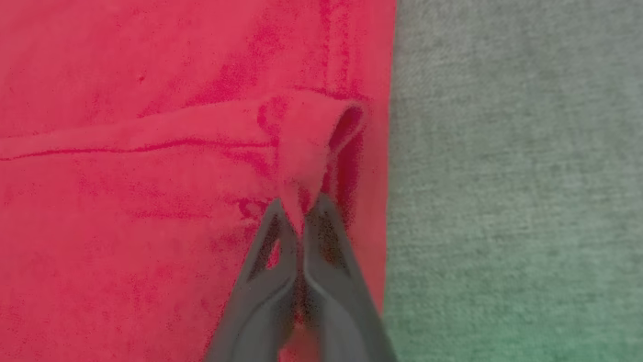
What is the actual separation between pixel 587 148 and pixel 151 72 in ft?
0.375

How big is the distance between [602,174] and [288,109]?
7.0 centimetres

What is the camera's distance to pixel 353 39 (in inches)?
4.62

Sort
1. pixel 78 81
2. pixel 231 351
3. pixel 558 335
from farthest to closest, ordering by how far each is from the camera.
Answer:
pixel 78 81, pixel 558 335, pixel 231 351

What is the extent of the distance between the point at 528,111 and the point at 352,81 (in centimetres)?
4.2

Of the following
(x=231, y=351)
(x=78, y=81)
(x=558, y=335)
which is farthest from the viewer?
(x=78, y=81)

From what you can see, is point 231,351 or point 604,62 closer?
point 231,351

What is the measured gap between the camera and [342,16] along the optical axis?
11.9 centimetres

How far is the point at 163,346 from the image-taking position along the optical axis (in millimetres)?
110

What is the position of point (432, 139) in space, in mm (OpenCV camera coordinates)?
(27, -10, 111)

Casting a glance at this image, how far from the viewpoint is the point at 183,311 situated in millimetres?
111

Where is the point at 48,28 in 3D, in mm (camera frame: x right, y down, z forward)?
(-93, -51, 143)

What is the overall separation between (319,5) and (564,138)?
0.226 ft

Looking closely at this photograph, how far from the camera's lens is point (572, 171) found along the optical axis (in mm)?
102

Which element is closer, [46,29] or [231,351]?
[231,351]

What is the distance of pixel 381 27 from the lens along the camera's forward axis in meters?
0.118

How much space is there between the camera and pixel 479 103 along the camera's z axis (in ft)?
0.361

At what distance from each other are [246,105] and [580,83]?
0.079 metres

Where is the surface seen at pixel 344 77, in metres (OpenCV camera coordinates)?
(0.006, -0.026, 0.115)

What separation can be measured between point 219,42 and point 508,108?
0.078 m

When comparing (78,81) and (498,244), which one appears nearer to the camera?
(498,244)

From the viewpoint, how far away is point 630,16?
10.6cm

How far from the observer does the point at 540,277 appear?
0.099m
